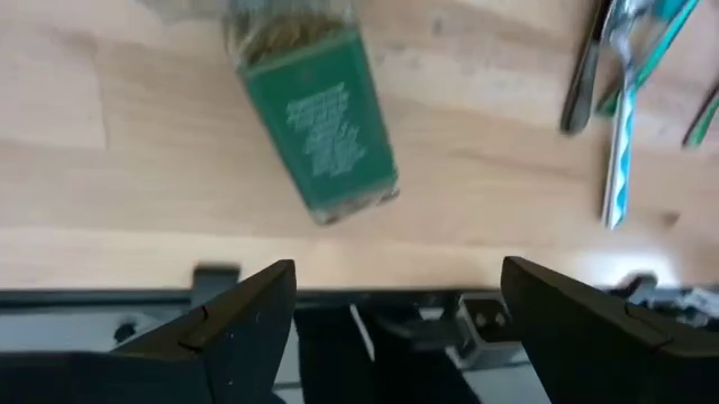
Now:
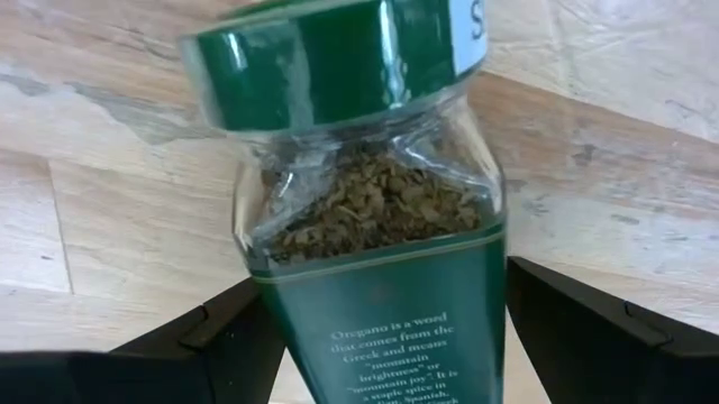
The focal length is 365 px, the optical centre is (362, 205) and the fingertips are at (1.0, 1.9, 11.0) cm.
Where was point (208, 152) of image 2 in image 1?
[205, 29]
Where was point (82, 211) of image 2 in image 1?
[117, 79]
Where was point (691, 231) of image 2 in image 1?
[505, 79]
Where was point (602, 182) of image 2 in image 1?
[450, 44]
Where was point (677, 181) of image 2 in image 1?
[492, 42]
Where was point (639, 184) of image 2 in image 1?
[472, 46]
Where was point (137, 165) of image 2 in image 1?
[158, 41]
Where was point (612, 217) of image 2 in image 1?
[458, 69]
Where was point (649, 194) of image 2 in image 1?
[477, 52]
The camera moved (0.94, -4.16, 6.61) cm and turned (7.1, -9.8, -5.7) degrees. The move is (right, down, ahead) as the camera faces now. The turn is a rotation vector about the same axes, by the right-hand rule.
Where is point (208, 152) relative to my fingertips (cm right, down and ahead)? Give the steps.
In image 1: (205, 29)
Lens distortion: small
With the camera's turn undone = (205, 29) rotated by (-7.1, 9.8, 5.7) degrees = (294, 79)
Shift in x = 294 − 208 = 86 px
Pixels from centre = 294 − 362 = -68 px
Depth = (focal length × move right − pixels from centre × move ahead) ÷ shift = (365 × 0.94 − (-68) × 6.61) ÷ 86 = (343.1 − (-449.48)) ÷ 86 = 792.58 ÷ 86 = 9.2 cm
Right of the camera = (x − centre x) × depth ÷ focal length = (208 − 362) × 9.2 ÷ 365 = -3.9 cm
Down from the camera = (y − centre y) × depth ÷ focal length = (152 − 205) × 9.2 ÷ 365 = -1.3 cm
From the fingertips = (right, down, depth) − fingertips = (-3.9, -1.3, 9.2) − (1.0, 1.9, 11.0) = (-4.9, -3.2, -1.8) cm
Would the fingertips close on that exact spot? no
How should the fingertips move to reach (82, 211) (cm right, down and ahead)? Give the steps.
In image 1: (117, 79)
Lens distortion: small
With the camera's turn undone = (117, 79) rotated by (-7.1, 9.8, 5.7) degrees = (215, 119)
Shift in x = 215 − 82 = 133 px
Pixels from centre = 215 − 362 = -147 px
Depth = (focal length × move right − pixels from centre × move ahead) ÷ shift = (365 × 0.94 − (-147) × 6.61) ÷ 133 = (343.1 − (-971.67)) ÷ 133 = 1314.77 ÷ 133 = 9.9 cm
Right of the camera = (x − centre x) × depth ÷ focal length = (82 − 362) × 9.9 ÷ 365 = -7.6 cm
Down from the camera = (y − centre y) × depth ÷ focal length = (211 − 205) × 9.9 ÷ 365 = 0.2 cm
From the fingertips = (right, down, depth) − fingertips = (-7.6, 0.2, 9.9) − (1.0, 1.9, 11.0) = (-8.6, -1.7, -1.1) cm
Would the fingertips close on that exact spot? no
